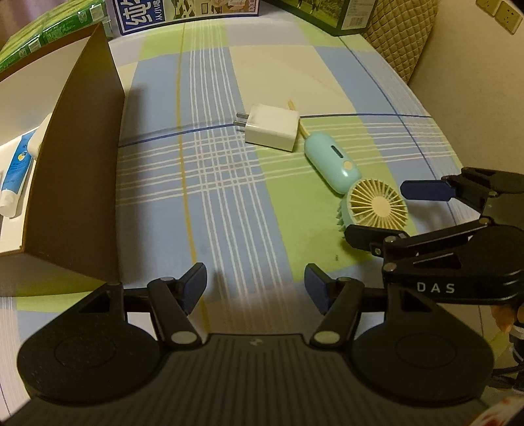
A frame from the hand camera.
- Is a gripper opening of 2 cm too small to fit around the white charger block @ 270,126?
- Yes.
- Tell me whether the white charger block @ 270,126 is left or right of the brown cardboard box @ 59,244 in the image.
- Right.
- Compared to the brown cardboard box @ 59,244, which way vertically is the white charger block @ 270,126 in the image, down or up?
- Up.
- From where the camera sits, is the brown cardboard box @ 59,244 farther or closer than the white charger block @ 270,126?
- Closer.
